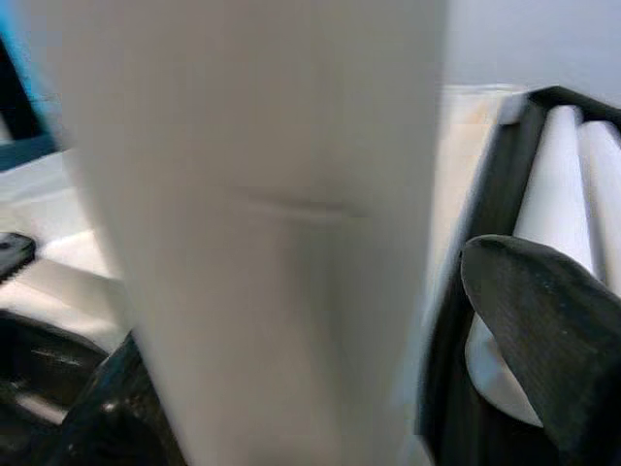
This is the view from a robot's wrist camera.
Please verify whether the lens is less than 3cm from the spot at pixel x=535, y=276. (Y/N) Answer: N
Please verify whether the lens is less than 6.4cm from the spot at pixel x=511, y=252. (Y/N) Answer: N
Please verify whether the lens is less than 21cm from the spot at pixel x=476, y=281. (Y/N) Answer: Y
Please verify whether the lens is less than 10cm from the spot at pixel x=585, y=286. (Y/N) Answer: Y
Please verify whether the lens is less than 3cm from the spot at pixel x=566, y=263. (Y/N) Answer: N
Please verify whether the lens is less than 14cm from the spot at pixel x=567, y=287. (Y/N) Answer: Y
